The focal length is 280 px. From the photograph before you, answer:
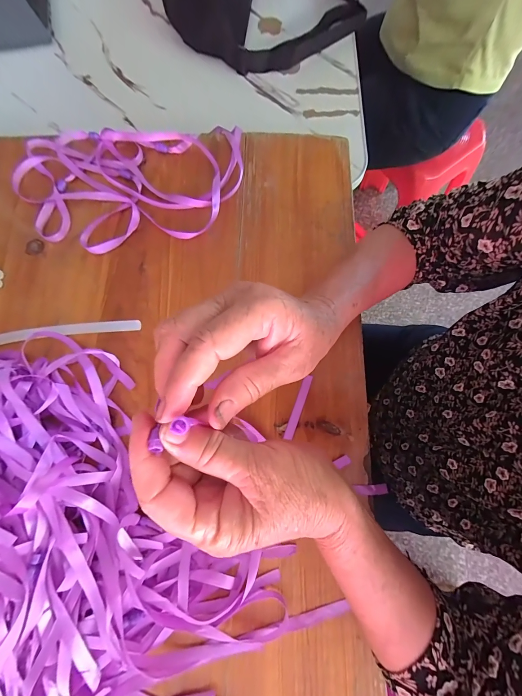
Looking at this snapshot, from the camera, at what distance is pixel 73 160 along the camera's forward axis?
1.392ft

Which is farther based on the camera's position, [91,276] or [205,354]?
[91,276]

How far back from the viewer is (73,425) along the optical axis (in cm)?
30.0

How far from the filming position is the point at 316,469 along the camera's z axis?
0.514ft

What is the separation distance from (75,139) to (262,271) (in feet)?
1.078

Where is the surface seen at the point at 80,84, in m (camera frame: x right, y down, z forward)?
(-0.295, -0.435, 0.535)

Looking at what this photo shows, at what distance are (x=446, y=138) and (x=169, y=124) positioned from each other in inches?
24.61

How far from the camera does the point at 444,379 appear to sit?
1.046 ft

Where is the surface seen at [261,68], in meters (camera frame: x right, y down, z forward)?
(0.007, -0.468, 0.511)

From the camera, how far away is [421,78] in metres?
0.596

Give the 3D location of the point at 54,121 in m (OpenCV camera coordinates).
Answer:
(-0.326, -0.359, 0.514)

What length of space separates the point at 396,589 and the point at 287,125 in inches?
24.74

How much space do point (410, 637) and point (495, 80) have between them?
3.054 ft

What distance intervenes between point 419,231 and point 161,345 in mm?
268

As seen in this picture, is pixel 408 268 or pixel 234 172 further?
pixel 234 172

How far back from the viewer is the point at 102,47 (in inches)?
21.82

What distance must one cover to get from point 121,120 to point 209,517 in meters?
0.600

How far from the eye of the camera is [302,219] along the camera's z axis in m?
0.370

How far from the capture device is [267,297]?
0.158 metres

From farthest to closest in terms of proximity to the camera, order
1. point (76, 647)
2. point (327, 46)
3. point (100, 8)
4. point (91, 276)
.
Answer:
point (100, 8) → point (327, 46) → point (91, 276) → point (76, 647)

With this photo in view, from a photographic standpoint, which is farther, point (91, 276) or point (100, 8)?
point (100, 8)

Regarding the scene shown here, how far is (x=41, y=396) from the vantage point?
307 mm

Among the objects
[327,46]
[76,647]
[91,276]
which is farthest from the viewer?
[327,46]
